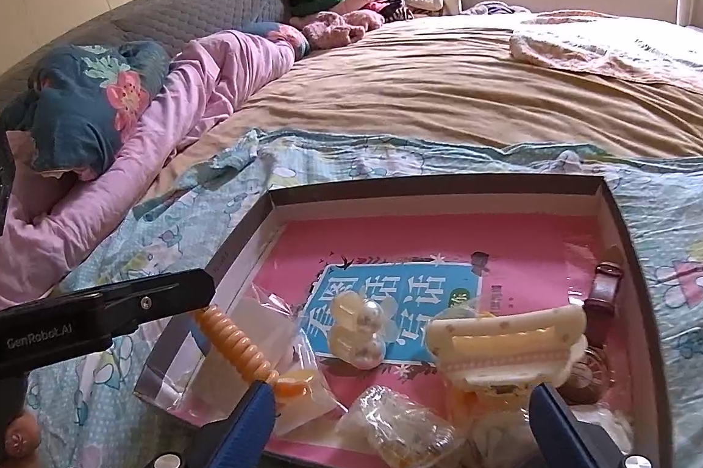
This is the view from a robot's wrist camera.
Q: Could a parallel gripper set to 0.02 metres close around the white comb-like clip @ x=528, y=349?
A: nope
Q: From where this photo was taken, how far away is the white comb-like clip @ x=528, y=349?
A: ~155 millimetres
